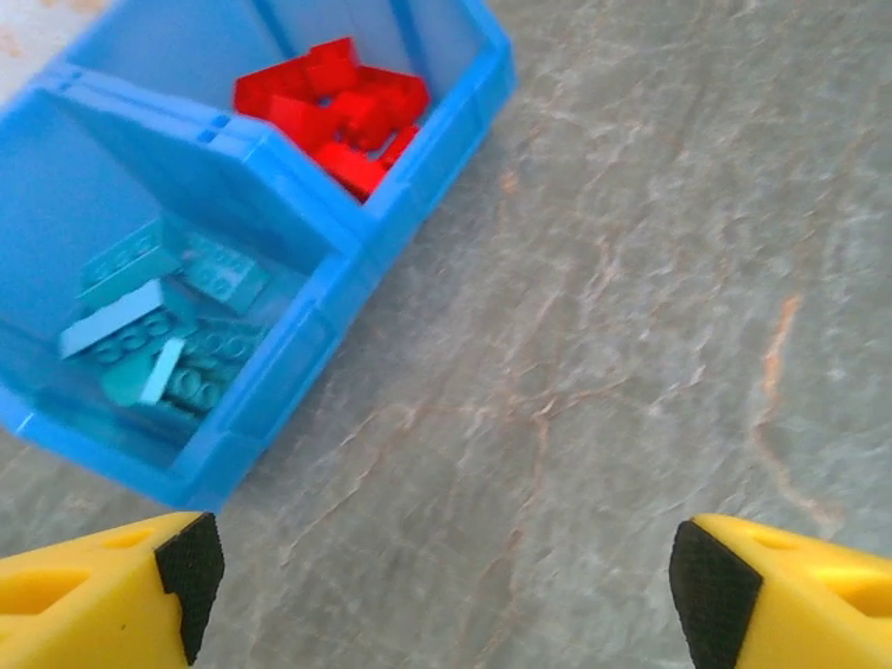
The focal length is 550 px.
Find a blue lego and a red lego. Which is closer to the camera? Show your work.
Blue lego: at (149, 254), depth ≈ 32.0 cm
Red lego: at (332, 68), depth ≈ 37.2 cm
Compare the depths: 32.0 < 37.2
Closer: blue lego
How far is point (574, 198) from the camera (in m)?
0.323
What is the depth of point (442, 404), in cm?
28.6
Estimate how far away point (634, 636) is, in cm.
21.8
